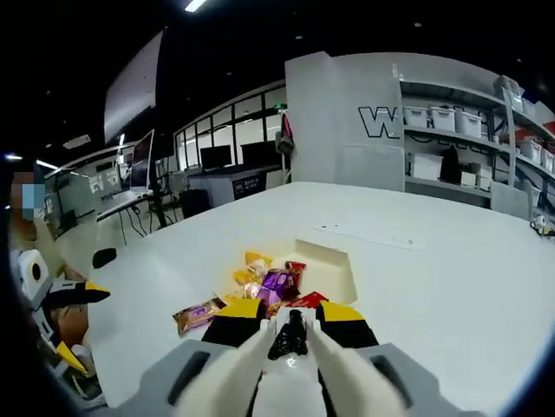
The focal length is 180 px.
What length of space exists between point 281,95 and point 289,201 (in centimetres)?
336.6

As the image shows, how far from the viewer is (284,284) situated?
0.242 meters

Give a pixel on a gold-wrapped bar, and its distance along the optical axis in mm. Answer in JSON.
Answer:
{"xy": [199, 314], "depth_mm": 204}

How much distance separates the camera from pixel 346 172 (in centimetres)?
114.3

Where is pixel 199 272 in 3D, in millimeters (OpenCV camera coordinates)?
(-178, 108, 323)

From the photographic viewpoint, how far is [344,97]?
6.984 ft

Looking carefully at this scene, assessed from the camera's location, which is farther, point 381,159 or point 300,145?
point 300,145

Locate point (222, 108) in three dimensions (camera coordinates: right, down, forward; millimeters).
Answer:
(-1699, -2838, 3883)

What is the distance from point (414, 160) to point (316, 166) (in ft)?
4.565

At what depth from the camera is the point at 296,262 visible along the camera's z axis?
0.320 m

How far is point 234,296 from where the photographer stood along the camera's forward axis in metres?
0.231

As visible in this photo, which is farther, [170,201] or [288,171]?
[170,201]

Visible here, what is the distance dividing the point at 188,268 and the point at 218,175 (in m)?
2.122

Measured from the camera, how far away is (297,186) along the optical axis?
3.504 ft

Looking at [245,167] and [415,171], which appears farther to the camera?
[245,167]

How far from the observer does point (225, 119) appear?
398.6 cm

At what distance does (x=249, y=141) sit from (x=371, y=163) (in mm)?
3455

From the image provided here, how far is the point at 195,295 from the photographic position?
261 mm
